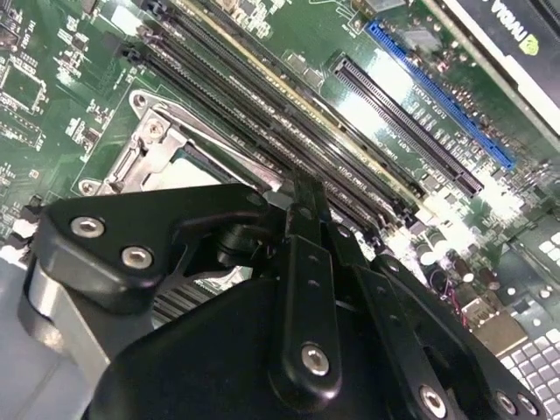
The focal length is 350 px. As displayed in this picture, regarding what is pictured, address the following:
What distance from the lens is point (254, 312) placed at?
0.076 m

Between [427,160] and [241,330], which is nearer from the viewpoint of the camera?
[241,330]

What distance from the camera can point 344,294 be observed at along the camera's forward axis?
0.101 meters

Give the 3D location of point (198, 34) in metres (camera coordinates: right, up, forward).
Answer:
(-0.033, 0.071, 0.141)

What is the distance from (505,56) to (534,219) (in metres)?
0.133

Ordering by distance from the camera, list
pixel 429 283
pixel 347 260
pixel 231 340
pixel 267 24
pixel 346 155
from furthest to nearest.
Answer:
pixel 429 283 → pixel 346 155 → pixel 267 24 → pixel 347 260 → pixel 231 340

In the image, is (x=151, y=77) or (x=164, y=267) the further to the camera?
(x=151, y=77)

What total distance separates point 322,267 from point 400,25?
7.7 centimetres

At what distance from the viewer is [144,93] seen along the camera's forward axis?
0.155 meters

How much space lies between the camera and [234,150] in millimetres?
165

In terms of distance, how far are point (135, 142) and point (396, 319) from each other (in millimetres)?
135

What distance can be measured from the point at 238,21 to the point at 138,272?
0.380 feet

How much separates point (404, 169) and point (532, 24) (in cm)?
9.4

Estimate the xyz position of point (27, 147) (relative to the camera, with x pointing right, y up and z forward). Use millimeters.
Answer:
(-125, 30, 170)

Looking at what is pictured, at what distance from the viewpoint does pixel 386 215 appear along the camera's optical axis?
17.4cm

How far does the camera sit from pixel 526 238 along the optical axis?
0.585 ft

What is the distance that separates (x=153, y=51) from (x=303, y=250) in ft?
0.360

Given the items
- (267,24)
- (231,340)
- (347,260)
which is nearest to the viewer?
(231,340)

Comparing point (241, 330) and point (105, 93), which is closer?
point (241, 330)

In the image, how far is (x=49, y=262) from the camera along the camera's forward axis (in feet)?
0.221

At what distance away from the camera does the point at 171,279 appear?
0.094m

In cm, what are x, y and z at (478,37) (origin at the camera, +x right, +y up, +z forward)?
(4.6, 4.0, 7.9)

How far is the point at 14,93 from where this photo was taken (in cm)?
15.8
